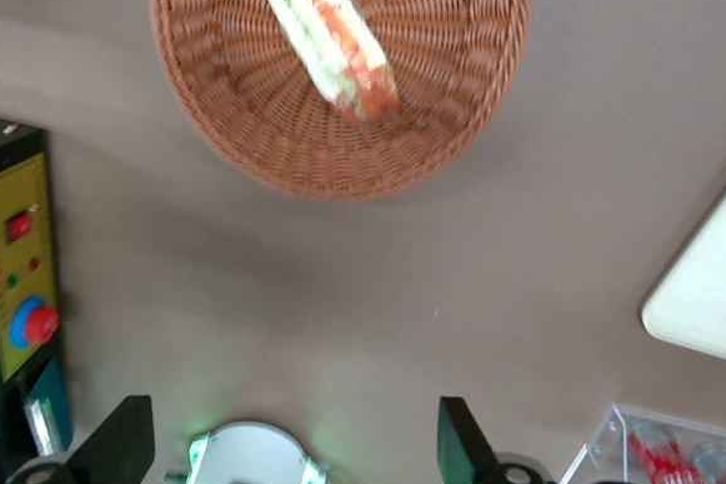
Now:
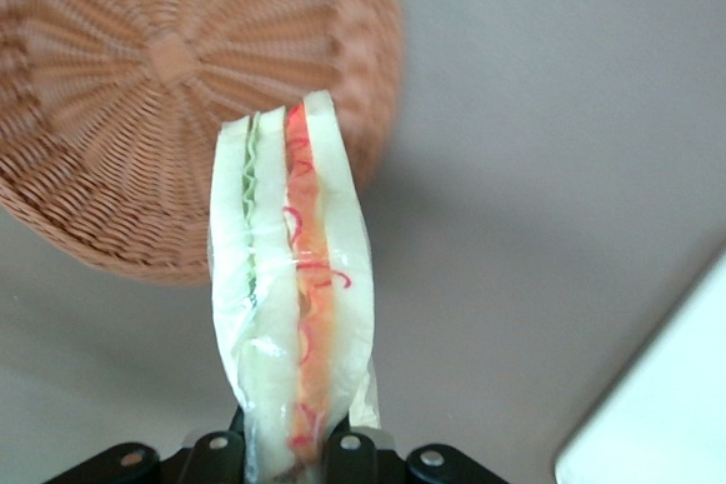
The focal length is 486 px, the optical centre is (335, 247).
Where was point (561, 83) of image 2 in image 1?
[646, 3]
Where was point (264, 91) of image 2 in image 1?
[409, 42]
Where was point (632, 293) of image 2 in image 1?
[703, 165]
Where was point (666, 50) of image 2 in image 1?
out of view
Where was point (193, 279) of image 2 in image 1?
[370, 195]
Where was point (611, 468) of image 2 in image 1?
[686, 307]
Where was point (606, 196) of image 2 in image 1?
[682, 90]
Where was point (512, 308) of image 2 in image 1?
[606, 190]
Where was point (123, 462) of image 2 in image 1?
on the gripper
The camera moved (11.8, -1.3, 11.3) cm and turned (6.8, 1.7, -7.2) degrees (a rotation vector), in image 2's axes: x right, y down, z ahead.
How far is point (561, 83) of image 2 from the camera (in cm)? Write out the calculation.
Match in image 1: (646, 3)
Lens distortion: small
Corrected for the turn = (646, 3) rotated by (-6.8, -1.7, 7.2) degrees = (635, 112)
Shift in x = 635 - 561 = 74 px
Pixels from centre = 635 - 335 = 300 px
Depth = (focal length · move right - pixels from centre · move ahead) / shift = (486 · 11.8 - 300 · 11.3) / 74 = (5734.8 - 3390) / 74 = 2344.8 / 74 = 31.7 cm
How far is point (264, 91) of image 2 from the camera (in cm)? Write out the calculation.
Match in image 1: (409, 42)
Lens distortion: small
Corrected for the turn = (409, 42) rotated by (-6.8, -1.7, 7.2) degrees = (412, 117)
Shift in x = 412 - 264 = 148 px
Pixels from centre = 412 - 335 = 77 px
Depth = (focal length · move right - pixels from centre · move ahead) / shift = (486 · 11.8 - 77 · 11.3) / 148 = (5734.8 - 870.1) / 148 = 4864.7 / 148 = 32.9 cm
